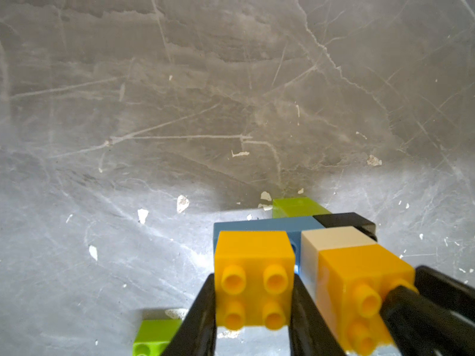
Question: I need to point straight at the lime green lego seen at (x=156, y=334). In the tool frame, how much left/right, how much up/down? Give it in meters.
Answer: Left 0.071 m; down 0.083 m

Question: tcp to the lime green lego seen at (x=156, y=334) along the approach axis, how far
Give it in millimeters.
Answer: 21 mm

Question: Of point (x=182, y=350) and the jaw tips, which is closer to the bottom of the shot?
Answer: Point (x=182, y=350)

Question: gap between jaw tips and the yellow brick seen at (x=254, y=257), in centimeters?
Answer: 2.5 cm

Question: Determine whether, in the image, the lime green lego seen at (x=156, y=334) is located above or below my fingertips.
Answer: Below

